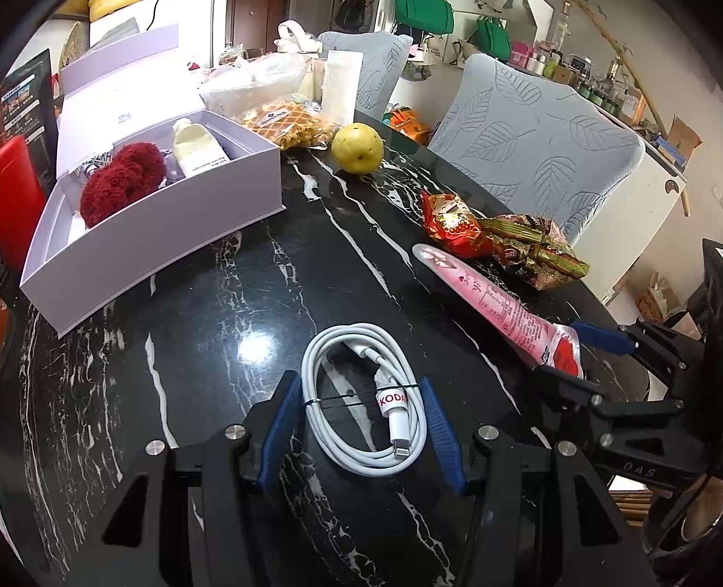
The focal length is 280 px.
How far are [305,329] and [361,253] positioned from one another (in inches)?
2.91

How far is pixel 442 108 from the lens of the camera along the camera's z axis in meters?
1.87

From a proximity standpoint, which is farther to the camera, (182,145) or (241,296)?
(182,145)

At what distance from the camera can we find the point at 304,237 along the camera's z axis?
20.6 centimetres

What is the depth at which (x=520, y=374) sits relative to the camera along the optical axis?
0.15 meters

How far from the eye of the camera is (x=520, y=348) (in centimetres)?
15.1

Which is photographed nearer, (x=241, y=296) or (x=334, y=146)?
(x=241, y=296)

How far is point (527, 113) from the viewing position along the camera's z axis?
0.41 meters

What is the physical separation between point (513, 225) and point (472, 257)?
0.04 metres

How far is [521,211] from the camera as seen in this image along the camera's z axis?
1.503 ft

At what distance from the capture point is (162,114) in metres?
0.24

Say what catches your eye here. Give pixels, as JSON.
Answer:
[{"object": "coiled white cable", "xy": [364, 407]}]

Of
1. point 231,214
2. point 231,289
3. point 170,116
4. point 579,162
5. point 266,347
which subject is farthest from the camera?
point 579,162

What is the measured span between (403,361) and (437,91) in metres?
2.42

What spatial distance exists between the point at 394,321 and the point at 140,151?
27.5cm

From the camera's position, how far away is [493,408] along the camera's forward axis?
137 mm

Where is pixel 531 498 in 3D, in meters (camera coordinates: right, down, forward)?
(0.094, 0.111, 0.102)

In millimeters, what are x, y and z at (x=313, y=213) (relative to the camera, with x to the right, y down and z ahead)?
(-39, -67, 226)
